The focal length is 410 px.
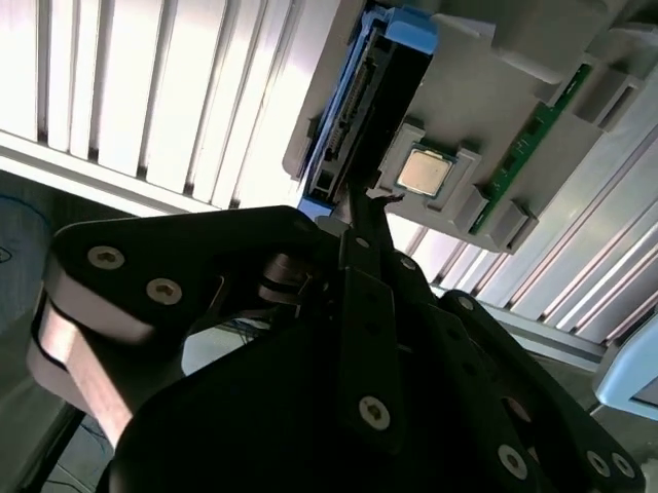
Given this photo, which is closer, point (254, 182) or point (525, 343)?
point (254, 182)

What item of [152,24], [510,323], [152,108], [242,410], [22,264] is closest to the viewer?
[242,410]

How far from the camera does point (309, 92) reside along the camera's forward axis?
0.950ft

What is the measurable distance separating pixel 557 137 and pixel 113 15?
0.324 m

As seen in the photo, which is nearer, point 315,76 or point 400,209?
point 315,76

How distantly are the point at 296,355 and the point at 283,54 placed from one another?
255 millimetres

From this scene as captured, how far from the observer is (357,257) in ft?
0.365

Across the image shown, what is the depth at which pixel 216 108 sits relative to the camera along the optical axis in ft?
0.994

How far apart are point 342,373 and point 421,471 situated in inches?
0.79

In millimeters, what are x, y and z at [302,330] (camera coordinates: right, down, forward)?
(-5, 18, 85)

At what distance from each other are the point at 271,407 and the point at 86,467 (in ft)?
8.504

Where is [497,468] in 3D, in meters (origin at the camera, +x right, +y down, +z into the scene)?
(0.026, 0.035, 0.063)

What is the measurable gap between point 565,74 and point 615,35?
165 mm

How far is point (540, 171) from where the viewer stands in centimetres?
31.3

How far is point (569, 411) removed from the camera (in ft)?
0.298

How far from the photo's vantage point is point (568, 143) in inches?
11.85

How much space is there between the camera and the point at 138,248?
83 mm

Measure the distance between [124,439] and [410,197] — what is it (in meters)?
0.293

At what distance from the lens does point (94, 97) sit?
0.303 m

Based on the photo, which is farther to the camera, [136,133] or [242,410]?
[136,133]

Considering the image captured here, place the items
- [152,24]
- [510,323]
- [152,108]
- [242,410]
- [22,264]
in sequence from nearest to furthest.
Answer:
[242,410] < [152,24] < [152,108] < [510,323] < [22,264]

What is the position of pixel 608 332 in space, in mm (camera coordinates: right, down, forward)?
(283, 89, 406)

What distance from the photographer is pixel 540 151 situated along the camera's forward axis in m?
0.304
